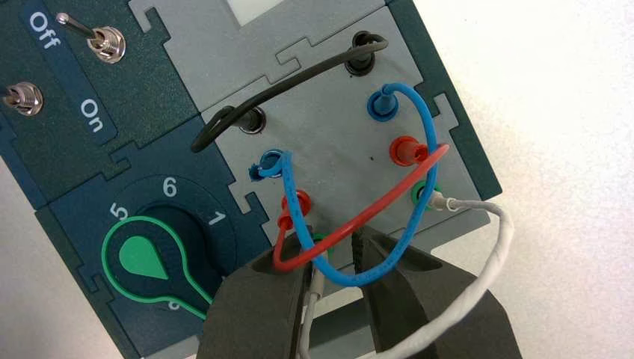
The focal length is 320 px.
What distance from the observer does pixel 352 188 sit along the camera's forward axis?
6.02 inches

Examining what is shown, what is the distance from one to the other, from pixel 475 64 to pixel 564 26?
0.060m

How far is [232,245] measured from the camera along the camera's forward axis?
163 millimetres

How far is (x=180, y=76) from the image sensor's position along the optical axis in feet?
0.505

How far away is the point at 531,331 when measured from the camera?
24.3 centimetres

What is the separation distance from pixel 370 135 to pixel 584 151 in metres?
0.179

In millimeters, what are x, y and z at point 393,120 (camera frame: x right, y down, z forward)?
(38, -28, 146)

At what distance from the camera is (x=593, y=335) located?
0.239m

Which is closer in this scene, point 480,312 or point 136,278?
point 480,312

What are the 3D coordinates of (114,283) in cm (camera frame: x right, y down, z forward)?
(-9.2, 4.8, 14.8)

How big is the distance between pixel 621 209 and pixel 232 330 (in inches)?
11.14

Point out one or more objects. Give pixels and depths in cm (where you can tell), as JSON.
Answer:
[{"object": "knob", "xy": [154, 257], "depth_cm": 14.4}, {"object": "white wire", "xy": [490, 270]}]

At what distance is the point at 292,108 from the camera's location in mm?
150

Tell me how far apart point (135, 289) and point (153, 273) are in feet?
0.045

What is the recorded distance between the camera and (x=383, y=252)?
10.2cm

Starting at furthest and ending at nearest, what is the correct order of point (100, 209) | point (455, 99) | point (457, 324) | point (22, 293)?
point (22, 293)
point (100, 209)
point (455, 99)
point (457, 324)

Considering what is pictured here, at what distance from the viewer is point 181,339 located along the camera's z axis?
0.174 metres

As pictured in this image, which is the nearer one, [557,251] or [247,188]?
[247,188]
